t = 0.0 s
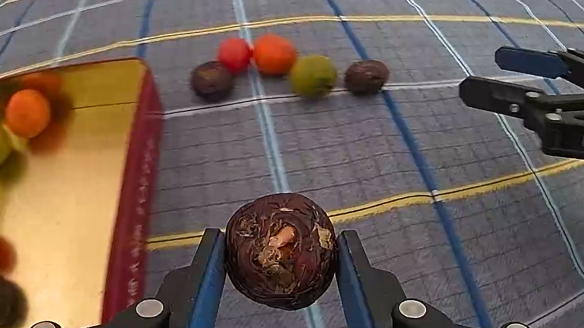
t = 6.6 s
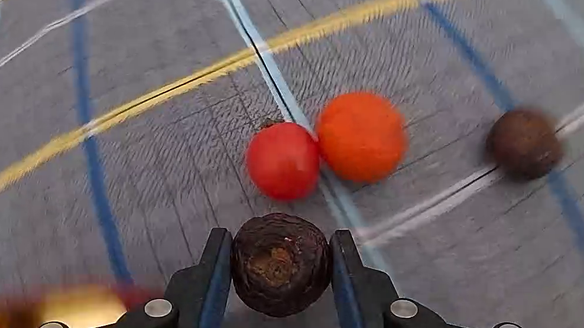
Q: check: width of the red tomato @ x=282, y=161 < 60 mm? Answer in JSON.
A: {"estimate": true}
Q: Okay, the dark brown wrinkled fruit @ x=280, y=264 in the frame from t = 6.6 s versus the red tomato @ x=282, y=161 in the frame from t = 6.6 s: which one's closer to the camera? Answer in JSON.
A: {"estimate": "dark brown wrinkled fruit"}
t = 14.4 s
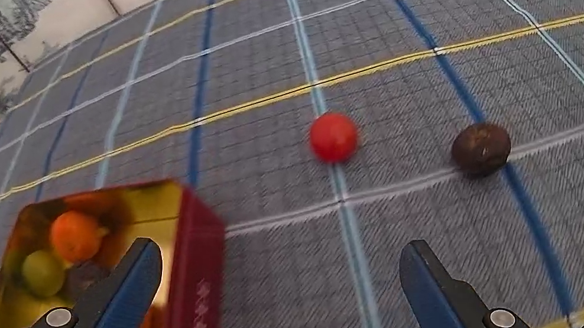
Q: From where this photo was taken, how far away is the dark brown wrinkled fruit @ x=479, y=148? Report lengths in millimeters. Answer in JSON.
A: {"estimate_mm": 179}
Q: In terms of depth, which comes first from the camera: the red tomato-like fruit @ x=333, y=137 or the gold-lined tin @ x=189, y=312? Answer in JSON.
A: {"estimate": "gold-lined tin"}
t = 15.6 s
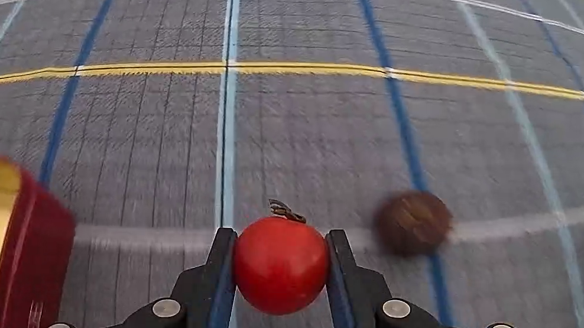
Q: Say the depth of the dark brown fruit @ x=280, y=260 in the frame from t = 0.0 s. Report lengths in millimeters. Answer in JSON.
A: {"estimate_mm": 100}
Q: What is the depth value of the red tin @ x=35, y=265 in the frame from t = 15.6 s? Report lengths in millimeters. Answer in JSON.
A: {"estimate_mm": 120}
